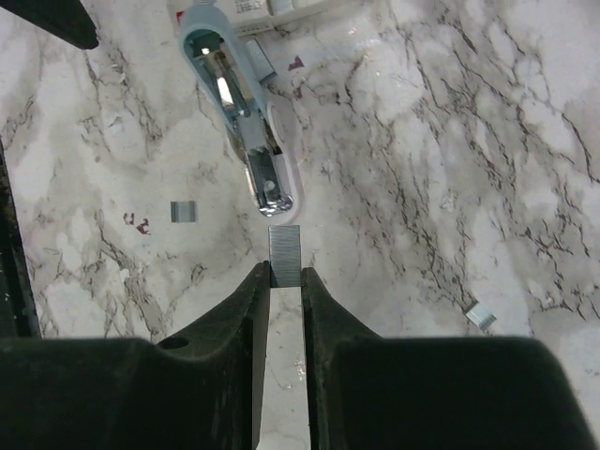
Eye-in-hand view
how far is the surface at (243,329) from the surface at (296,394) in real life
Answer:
About 0.154 metres
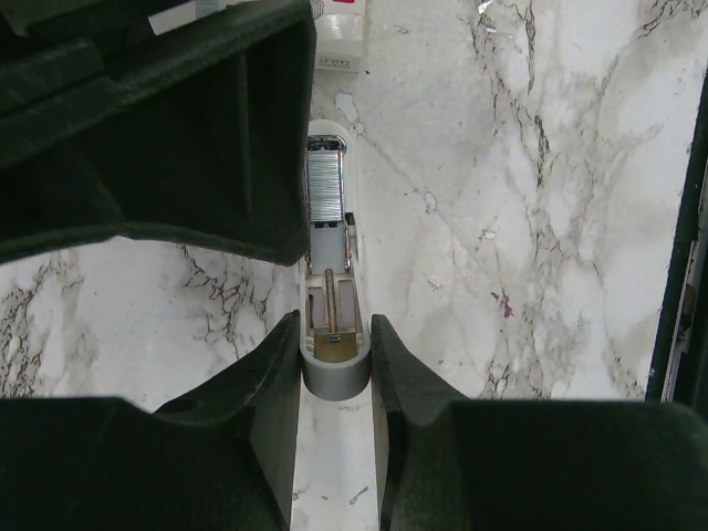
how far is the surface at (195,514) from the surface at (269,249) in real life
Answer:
About 0.085 metres
